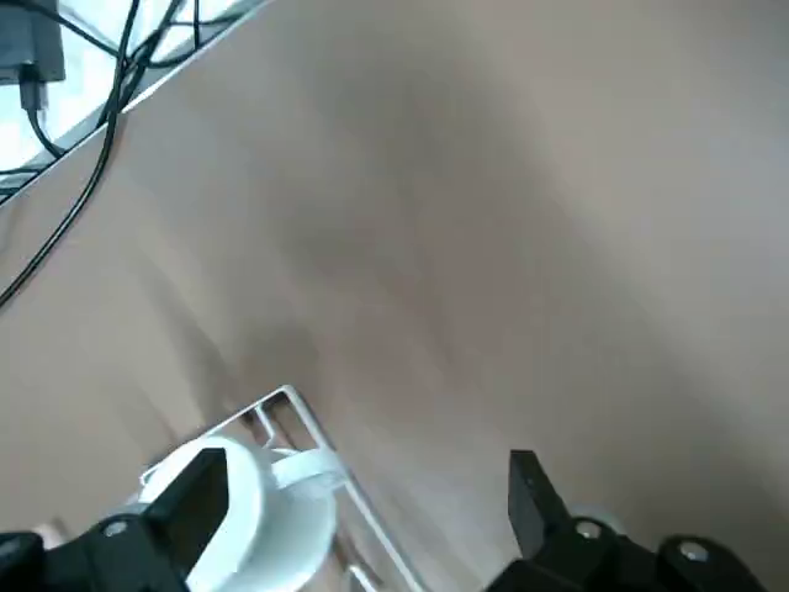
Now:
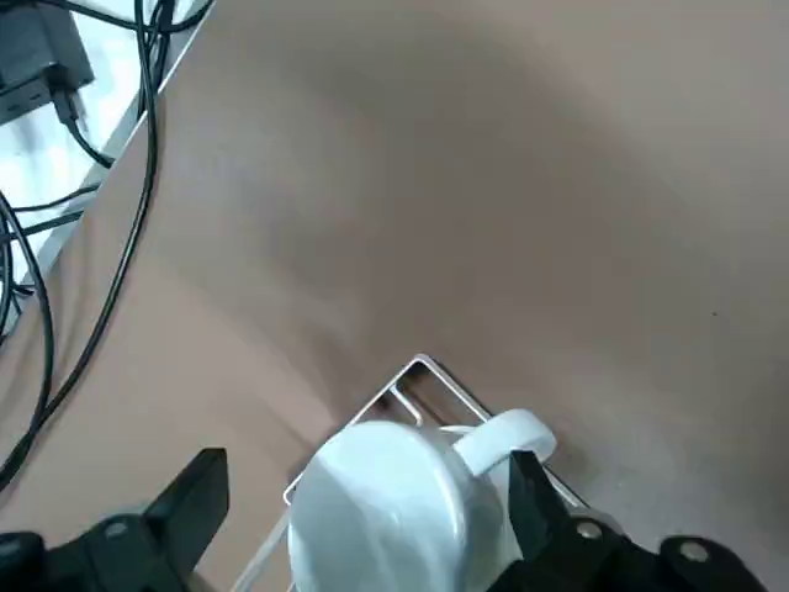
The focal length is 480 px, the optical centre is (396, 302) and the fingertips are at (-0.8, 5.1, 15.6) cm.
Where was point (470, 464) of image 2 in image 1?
[279, 479]
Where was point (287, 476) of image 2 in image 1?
[149, 462]
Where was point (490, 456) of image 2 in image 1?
[298, 477]
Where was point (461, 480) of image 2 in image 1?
[269, 490]
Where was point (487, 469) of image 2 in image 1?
[291, 484]
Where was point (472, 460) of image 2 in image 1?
[280, 478]
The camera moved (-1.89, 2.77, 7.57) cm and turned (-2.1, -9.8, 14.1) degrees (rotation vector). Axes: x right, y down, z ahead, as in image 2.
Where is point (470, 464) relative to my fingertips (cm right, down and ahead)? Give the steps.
Same point in image 1: (279, 479)
Lens distortion: small
Without the rotation = (279, 479) rotated by (2.1, 9.8, -14.1) degrees = (406, 469)
Disparity in x = 406 − 470 = -64 px
Pixels from centre = 406 − 396 = 10 px
Depth = (focal length × move right − pixels from centre × move ahead) / disparity = (480 × (-1.89) − 10 × 7.57) / (-64) = (-907.2 − 75.7) / (-64) = -982.9 / (-64) = 15.4 cm
Right of the camera = (x − centre x) × depth / focal length = (470 − 396) × 15.4 / 480 = 2.4 cm
Down from the camera = (y − centre y) × depth / focal length = (464 − 302) × 15.4 / 480 = 5.2 cm
Offset = (right, down, depth) − fingertips = (2.4, 5.2, 15.4) − (-0.8, 5.1, 15.6) = (3.2, 0.1, -0.2) cm
Between the fingers? maybe
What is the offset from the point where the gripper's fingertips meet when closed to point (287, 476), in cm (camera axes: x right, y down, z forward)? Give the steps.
Same point in image 1: (149, 462)
Lens distortion: small
Without the rotation = (149, 462) rotated by (2.1, 9.8, -14.1) degrees = (287, 475)
Disparity in y = 475 − 476 = -1 px, too small to triangulate
Depth ≈ 31.4 cm
Right of the camera = (x − centre x) × depth / focal length = (287 − 396) × 31.4 / 480 = -7.1 cm
Down from the camera = (y − centre y) × depth / focal length = (476 − 302) × 31.4 / 480 = 11.4 cm
Offset = (right, down, depth) − fingertips = (-7.1, 11.4, 31.4) − (-0.8, 5.1, 15.6) = (-6.3, 6.3, 15.8) cm
Between the fingers? no
